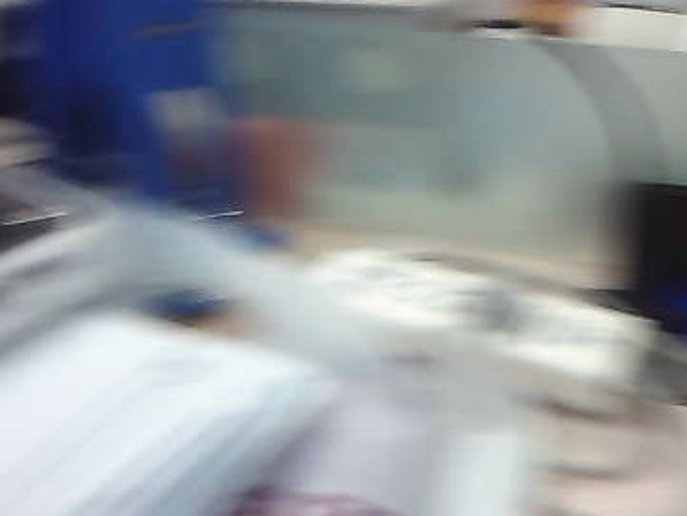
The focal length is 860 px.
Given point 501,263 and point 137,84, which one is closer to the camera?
point 137,84

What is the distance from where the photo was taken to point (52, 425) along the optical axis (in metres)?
0.369

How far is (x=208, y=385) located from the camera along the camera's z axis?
0.397 meters

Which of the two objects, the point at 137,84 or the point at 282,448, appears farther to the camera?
the point at 137,84

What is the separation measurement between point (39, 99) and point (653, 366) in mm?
412

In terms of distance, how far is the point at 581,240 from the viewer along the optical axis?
62.3 cm

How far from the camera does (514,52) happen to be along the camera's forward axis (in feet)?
1.875

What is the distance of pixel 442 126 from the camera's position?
617mm

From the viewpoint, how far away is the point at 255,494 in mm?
394

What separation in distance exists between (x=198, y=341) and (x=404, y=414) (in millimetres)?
109

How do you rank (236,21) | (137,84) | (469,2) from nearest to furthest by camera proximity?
(137,84) → (236,21) → (469,2)

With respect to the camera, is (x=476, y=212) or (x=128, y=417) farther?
(x=476, y=212)

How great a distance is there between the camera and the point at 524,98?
585 millimetres

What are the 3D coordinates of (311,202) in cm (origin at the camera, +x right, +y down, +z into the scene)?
(-2.5, -4.3, 68.5)

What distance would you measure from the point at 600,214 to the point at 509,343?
173 millimetres

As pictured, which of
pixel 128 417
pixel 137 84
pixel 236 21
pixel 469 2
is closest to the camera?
pixel 128 417

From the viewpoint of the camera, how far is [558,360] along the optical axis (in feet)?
1.538

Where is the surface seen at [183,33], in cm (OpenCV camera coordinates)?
(-9.7, -13.7, 54.2)

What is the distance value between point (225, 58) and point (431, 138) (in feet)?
0.528

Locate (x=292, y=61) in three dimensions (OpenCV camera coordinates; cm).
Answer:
(-3.7, -14.2, 63.0)

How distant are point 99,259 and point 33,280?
0.149 ft

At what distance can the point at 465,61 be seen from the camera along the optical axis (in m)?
0.587

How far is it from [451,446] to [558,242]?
9.94 inches
